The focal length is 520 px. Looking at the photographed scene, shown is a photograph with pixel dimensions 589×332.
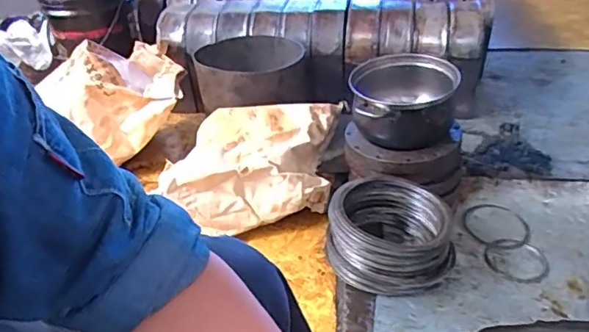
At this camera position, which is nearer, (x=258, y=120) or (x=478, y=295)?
(x=478, y=295)

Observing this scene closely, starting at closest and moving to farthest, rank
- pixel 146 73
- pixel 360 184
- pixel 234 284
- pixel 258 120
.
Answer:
pixel 234 284
pixel 360 184
pixel 258 120
pixel 146 73

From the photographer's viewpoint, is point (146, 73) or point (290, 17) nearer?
point (146, 73)

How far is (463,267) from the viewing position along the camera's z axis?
1.017 meters

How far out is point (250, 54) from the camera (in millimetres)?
1587

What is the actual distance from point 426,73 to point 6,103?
3.481 ft

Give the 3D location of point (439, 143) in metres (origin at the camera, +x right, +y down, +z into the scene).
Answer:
(0.301, -0.046, 1.090)

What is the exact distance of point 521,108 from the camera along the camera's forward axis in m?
1.641

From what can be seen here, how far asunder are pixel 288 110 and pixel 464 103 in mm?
619

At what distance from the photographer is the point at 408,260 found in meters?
0.888

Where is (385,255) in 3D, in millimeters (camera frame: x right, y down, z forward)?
(155, 153, 892)

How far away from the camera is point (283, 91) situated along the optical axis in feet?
4.240

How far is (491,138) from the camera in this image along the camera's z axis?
142.3 cm

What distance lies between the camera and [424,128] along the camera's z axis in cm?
107.6

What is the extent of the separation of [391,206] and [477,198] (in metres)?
0.234

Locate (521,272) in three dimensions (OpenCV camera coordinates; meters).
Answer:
(0.434, 0.203, 1.006)

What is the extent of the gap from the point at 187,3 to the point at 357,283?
131.3cm

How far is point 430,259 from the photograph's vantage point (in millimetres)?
904

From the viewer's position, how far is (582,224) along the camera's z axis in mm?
1125

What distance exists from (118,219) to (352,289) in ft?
2.296

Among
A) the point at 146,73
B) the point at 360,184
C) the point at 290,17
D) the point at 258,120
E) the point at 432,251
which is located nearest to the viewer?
the point at 432,251

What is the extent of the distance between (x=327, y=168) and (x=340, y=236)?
1.358 feet

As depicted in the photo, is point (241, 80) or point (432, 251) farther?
point (241, 80)
